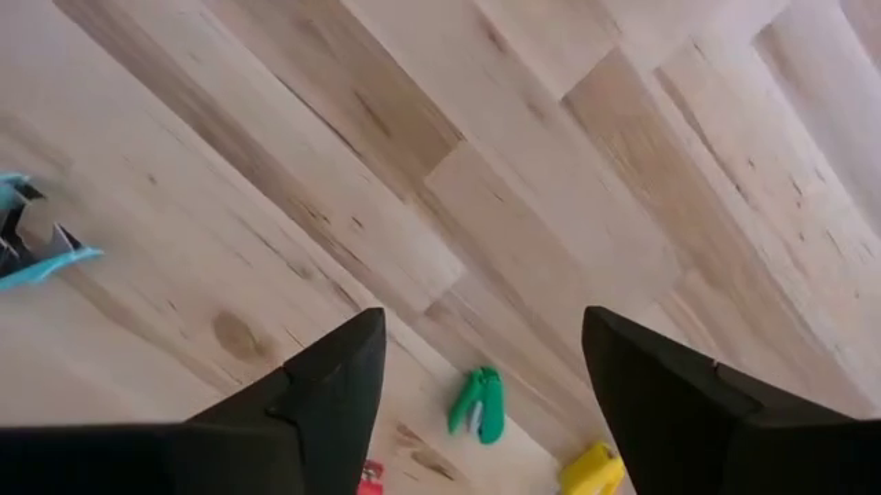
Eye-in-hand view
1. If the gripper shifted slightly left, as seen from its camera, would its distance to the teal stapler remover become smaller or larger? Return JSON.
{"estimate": "smaller"}
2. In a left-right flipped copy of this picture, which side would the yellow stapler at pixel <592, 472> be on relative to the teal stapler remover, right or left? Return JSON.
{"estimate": "left"}
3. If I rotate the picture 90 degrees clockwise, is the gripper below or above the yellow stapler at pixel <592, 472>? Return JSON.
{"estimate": "above"}
